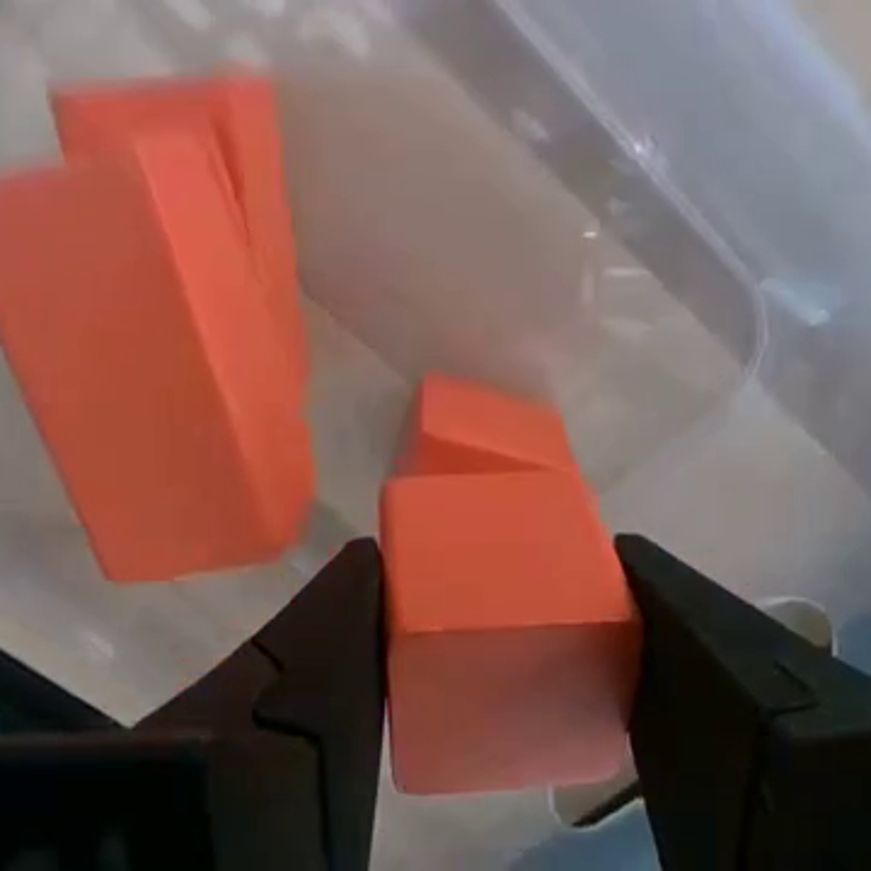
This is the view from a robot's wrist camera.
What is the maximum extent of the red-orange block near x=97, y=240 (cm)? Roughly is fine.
6 cm
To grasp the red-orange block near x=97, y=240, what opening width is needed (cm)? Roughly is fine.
3 cm
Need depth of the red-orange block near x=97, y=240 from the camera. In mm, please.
98 mm
